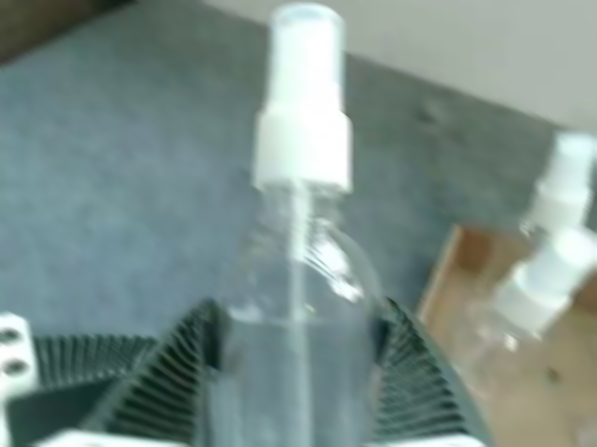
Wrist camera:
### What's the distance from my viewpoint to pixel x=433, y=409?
roughly 8.4 centimetres

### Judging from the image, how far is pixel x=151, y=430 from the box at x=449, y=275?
roughly 26.4 centimetres

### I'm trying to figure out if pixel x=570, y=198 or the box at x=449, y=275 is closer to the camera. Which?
pixel x=570, y=198

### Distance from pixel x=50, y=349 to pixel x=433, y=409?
roughly 11.1 centimetres

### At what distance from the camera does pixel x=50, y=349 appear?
roughly 13.4 centimetres

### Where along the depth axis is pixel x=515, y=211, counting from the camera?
roughly 34.4 centimetres

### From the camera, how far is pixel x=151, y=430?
roughly 7.9 centimetres

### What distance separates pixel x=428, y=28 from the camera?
roughly 41.4 centimetres

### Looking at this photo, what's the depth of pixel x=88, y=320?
roughly 32.4 centimetres

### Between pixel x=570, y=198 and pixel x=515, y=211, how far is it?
roughly 15.6 centimetres

